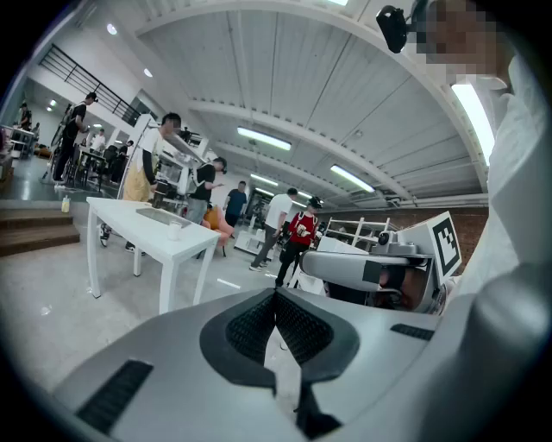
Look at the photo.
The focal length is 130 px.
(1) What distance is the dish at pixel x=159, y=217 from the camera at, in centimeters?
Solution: It's about 72.4 centimeters away.
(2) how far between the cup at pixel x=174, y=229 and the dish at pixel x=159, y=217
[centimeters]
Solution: The distance is about 38.1 centimeters.
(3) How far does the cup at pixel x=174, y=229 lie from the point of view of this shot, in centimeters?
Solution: 52.6 centimeters from the camera.
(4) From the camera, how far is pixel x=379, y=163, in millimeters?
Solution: I'd estimate 2204 millimeters.
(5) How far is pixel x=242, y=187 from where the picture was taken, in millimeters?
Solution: I'd estimate 3332 millimeters.
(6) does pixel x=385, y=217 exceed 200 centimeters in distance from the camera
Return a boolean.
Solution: True
